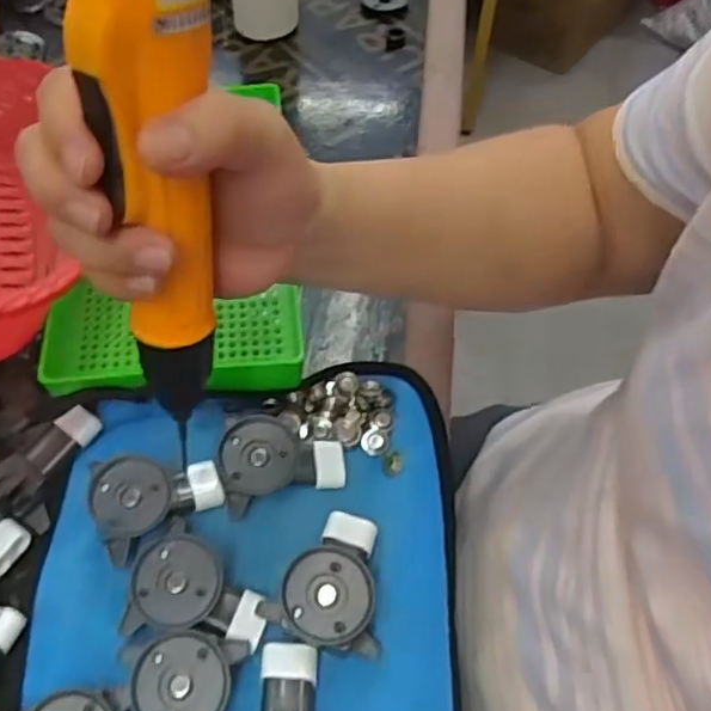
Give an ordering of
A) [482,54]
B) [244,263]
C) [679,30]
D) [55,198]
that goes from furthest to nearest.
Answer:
[679,30]
[482,54]
[244,263]
[55,198]

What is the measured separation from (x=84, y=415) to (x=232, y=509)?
98 millimetres

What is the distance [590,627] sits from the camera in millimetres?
321

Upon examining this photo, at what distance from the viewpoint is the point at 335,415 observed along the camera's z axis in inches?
15.89

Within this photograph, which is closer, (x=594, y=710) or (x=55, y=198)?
(x=55, y=198)

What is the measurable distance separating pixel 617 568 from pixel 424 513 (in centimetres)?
9.4

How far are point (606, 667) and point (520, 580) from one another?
0.171 ft

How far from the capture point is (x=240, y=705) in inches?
12.72

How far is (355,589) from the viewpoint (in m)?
0.336

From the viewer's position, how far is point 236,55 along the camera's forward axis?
1.945 feet

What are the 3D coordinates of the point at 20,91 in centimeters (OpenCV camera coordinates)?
(-24.6, -19.4, 48.8)

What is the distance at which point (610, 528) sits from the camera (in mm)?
321

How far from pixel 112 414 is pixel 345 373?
13.5 cm

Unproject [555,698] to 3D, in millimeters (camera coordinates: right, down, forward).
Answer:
(84, 147, 330)

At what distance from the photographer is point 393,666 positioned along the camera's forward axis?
0.335 meters

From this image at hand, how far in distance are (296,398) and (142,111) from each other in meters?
0.228

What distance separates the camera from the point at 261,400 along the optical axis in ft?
1.336

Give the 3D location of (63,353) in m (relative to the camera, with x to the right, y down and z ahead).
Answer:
(-0.157, -0.001, 0.369)

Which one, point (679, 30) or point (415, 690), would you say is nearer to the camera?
point (415, 690)

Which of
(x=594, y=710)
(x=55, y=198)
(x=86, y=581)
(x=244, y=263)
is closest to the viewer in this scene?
(x=55, y=198)

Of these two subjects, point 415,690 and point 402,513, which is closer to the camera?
point 415,690

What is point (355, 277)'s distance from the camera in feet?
1.023

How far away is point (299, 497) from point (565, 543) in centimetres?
12.9
